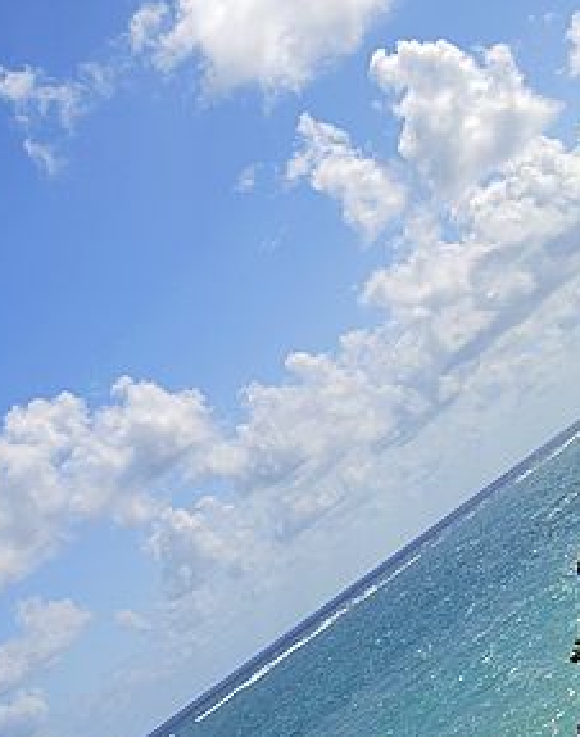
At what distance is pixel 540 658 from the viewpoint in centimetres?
7342

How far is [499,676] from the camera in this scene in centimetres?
7593

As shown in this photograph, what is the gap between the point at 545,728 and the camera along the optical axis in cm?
5318

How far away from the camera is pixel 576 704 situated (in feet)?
180
